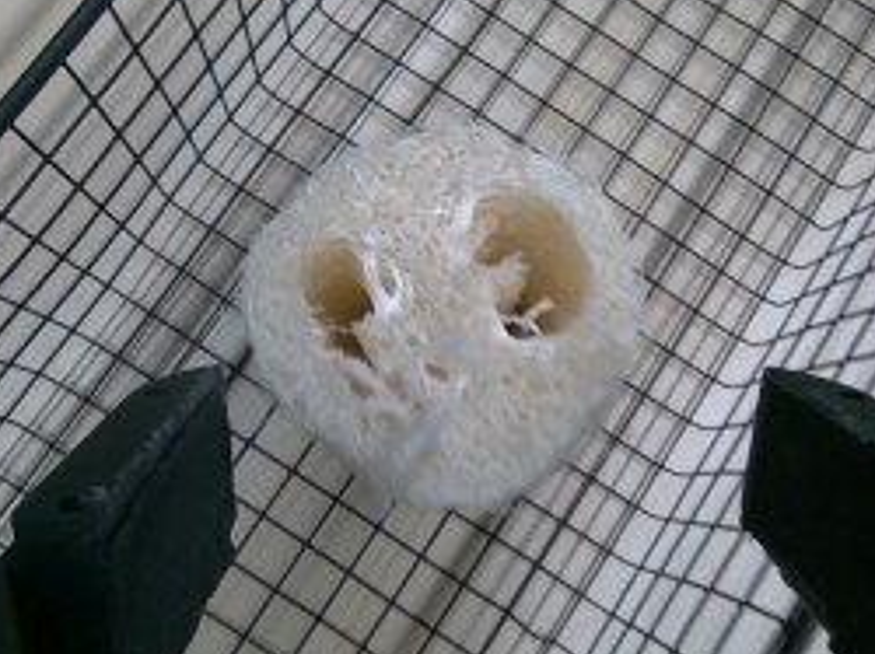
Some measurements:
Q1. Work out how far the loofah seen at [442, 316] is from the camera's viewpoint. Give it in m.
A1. In camera coordinates, the loofah seen at [442, 316] has a depth of 0.113 m.

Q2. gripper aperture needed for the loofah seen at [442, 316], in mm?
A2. A grasp on the loofah seen at [442, 316] requires a jaw opening of about 59 mm.

